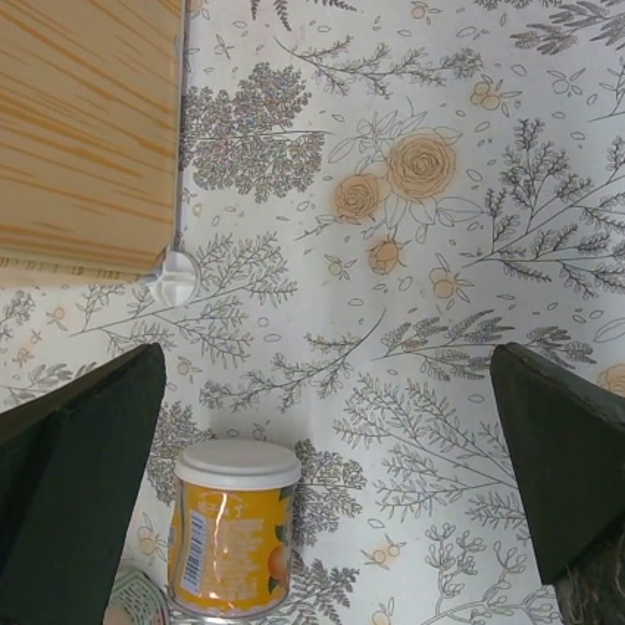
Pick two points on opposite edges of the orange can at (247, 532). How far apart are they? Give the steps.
True span: about 6.0 cm
Opposite edges: (172, 527), (290, 535)
Span in the image = sqrt((290 - 172)^2 + (535 - 527)^2) = 118 px
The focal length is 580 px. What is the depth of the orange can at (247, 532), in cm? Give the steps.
Depth = focal length * true span / span in the image = 580 * 6.0 / 118 = 29.5 cm
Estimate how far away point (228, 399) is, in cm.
35.3
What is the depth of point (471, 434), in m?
0.31
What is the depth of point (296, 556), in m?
0.33
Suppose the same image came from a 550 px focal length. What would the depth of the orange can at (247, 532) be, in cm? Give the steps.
Depth = focal length * true span / span in the image = 550 * 6.0 / 118 = 28.0 cm
